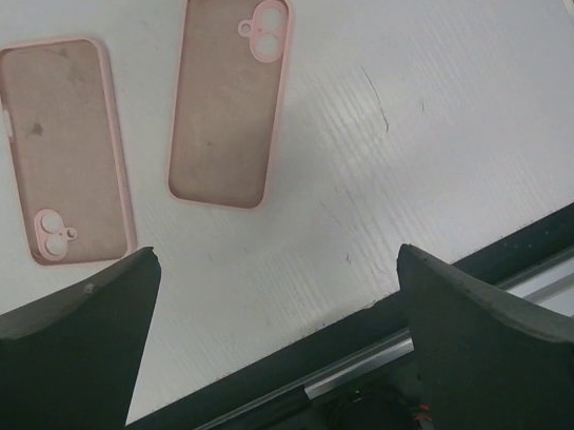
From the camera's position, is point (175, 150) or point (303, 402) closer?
point (175, 150)

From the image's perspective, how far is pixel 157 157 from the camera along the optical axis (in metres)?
0.30

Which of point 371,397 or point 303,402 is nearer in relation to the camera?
point 371,397

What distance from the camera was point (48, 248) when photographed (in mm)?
316

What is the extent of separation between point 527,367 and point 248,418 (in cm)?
30.1

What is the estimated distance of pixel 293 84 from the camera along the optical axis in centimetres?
28.8

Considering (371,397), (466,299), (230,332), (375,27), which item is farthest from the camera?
(230,332)

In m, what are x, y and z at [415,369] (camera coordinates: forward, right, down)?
(0.314, 0.097, 0.117)

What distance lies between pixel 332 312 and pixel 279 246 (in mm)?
65

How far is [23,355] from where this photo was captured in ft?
0.23

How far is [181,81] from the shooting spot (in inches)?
11.42

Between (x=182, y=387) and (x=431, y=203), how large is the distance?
24.0 cm

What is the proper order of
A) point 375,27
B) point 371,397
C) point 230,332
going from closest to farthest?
1. point 375,27
2. point 371,397
3. point 230,332

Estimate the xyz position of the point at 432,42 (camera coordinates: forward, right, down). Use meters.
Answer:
(0.279, 0.100, -0.118)

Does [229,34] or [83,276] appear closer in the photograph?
[229,34]

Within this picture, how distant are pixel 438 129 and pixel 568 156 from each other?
0.09m

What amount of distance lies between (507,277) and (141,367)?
29.0 centimetres

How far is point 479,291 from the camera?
99 mm

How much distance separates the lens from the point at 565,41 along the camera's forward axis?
0.900 ft

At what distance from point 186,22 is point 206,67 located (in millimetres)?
34

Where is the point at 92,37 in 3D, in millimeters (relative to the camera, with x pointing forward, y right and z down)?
(288, -140, -127)

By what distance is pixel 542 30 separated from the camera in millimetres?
274

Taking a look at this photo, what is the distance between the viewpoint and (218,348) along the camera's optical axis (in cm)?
32.3
